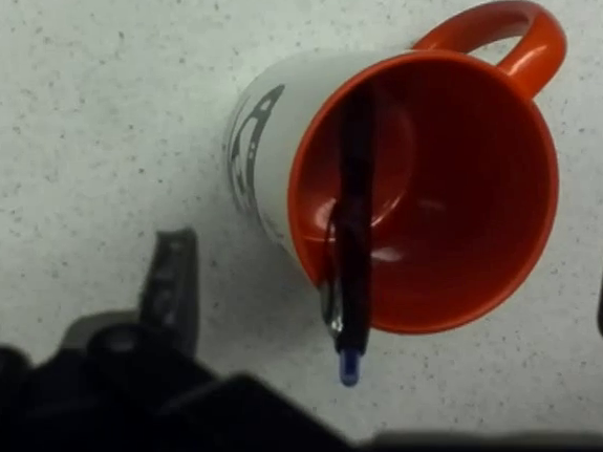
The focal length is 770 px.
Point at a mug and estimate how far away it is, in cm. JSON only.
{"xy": [467, 156], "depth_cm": 27.4}
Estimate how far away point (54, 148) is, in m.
0.292
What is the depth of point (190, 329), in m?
0.139
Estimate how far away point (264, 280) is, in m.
0.317
